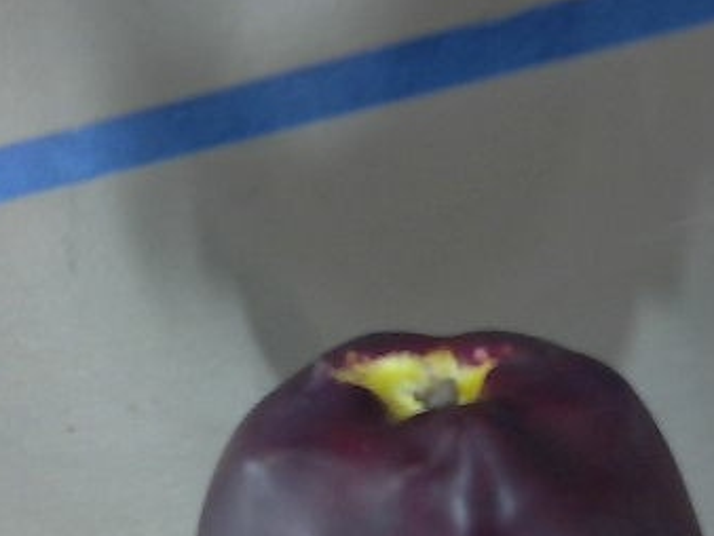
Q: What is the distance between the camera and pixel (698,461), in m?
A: Roughly 0.198 m.
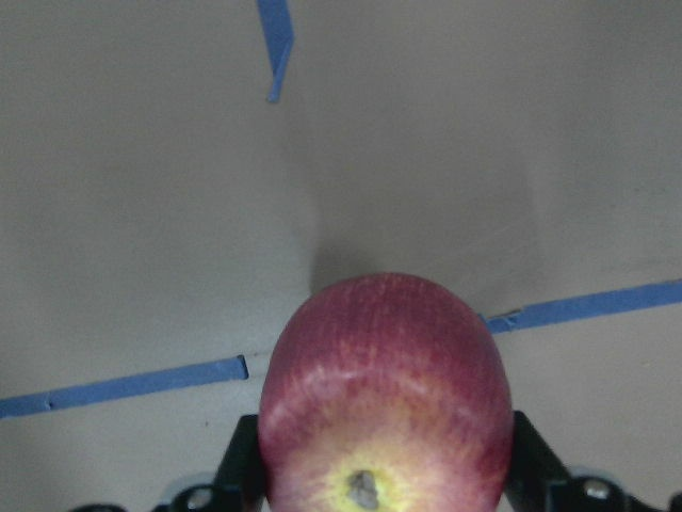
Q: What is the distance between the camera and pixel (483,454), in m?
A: Roughly 0.123 m.
